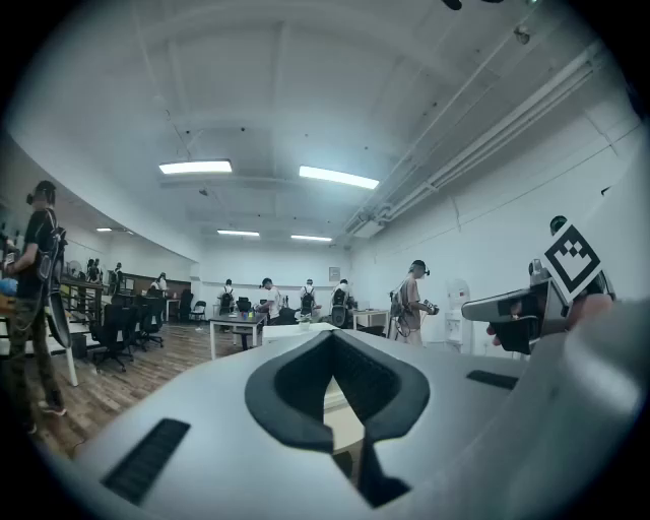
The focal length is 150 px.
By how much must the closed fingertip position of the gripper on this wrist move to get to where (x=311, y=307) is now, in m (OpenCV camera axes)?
(-0.429, 1.338, 3.991)

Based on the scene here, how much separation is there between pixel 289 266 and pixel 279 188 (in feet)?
8.941

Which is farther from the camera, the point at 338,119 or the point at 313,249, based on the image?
the point at 313,249

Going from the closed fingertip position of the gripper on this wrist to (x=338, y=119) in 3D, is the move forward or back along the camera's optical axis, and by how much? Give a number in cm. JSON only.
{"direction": "forward", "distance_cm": 171.7}

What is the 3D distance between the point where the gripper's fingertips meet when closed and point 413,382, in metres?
0.068

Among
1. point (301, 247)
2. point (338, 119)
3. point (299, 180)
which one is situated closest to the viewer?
point (338, 119)

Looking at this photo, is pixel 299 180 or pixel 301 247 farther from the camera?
pixel 301 247

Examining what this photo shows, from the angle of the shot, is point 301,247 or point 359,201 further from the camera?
point 301,247

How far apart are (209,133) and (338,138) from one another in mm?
2149

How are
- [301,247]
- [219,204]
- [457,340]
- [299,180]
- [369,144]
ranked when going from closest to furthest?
[457,340] < [369,144] < [299,180] < [219,204] < [301,247]

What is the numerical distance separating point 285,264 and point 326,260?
56.42 inches

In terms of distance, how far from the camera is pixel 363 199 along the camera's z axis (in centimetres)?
351.0

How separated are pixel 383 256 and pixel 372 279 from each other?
0.813m

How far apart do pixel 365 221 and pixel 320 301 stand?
3.010m

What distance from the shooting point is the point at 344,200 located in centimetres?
359.0

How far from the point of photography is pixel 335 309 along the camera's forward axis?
3.309m

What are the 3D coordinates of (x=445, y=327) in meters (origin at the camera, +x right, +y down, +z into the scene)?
(1.811, 1.080, 1.876)

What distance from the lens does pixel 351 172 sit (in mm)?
2897

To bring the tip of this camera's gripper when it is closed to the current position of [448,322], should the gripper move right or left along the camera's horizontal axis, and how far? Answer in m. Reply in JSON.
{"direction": "right", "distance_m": 1.825}

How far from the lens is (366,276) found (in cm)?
473.8

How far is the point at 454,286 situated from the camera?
194.5 centimetres

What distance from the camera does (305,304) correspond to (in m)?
4.077

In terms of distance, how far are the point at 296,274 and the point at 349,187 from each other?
327.9cm

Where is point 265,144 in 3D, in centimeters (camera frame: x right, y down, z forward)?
(-103.4, -190.9, 216.5)

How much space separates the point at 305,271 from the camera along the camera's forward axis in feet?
17.074

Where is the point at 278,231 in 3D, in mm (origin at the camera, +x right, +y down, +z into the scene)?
(-1550, -842, 4822)

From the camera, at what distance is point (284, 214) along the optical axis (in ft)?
13.574
